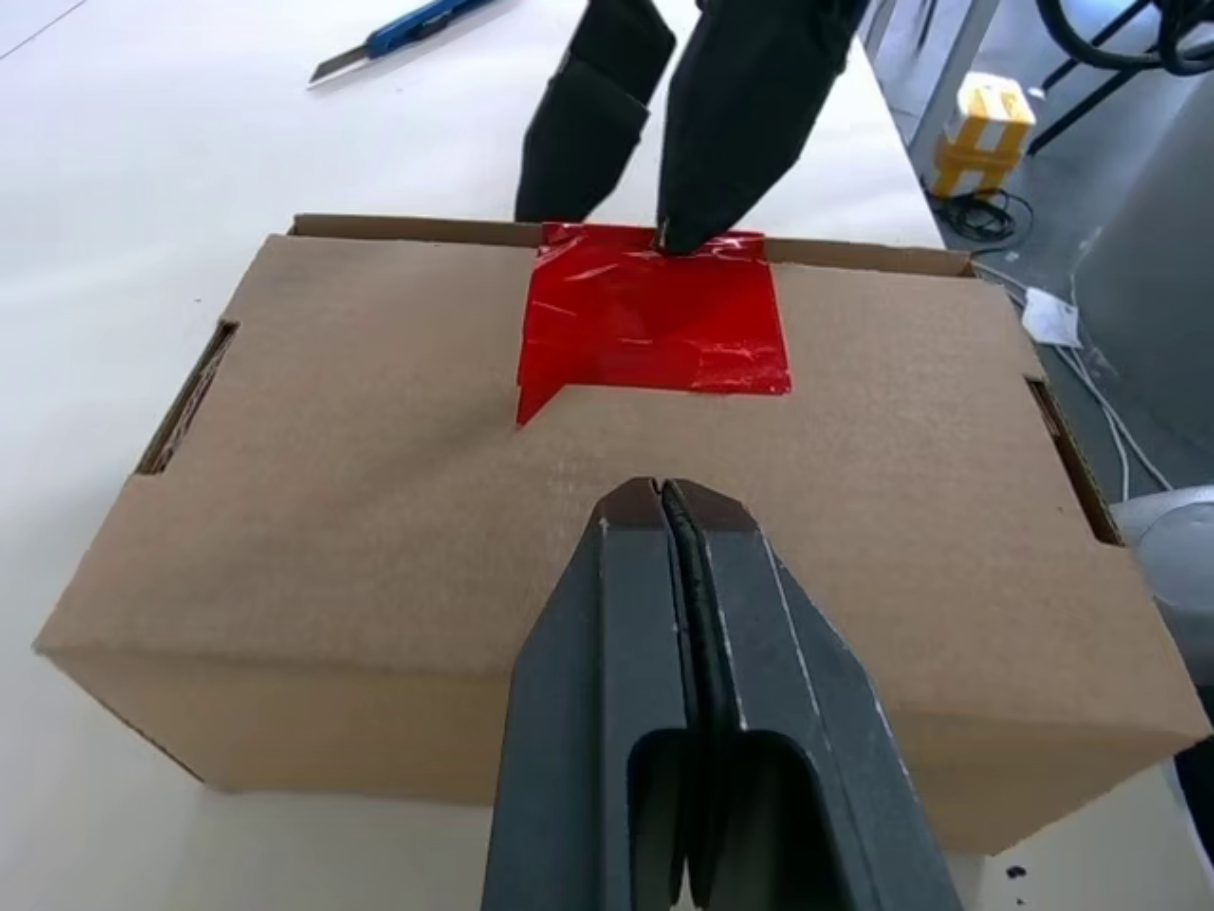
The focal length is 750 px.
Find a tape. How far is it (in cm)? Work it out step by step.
Location: (655, 314)
Endpoints: (524, 326), (775, 297)
Span in the image = √((775 − 524)² + (326 − 297)²) = 253 px
True span ≈ 4.7 cm
Depth = focal length × true span / span in the image = 750 × 4.7 / 253 = 13.9 cm
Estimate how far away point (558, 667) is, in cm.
6.3
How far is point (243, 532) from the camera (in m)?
0.10
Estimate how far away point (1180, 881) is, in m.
0.13
